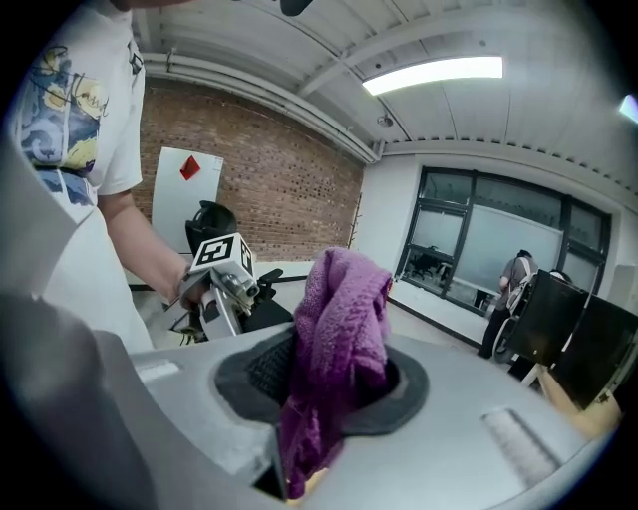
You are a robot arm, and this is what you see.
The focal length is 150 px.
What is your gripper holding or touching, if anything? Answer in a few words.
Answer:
A fuzzy purple cloth.
Range to the surface at column 183, row 243?
Answer:
0.94 metres
The surface at column 385, row 251 farther than the surface at column 250, row 228 by?
Answer:
0.69 metres
Compared with the cloth at pixel column 334, row 328, is the surface at column 296, row 165 closer to the camera? Yes or no?
Answer:
no
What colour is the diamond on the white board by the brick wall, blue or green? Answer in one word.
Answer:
Red.
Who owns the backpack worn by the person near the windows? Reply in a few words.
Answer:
Can't tell from the photo.
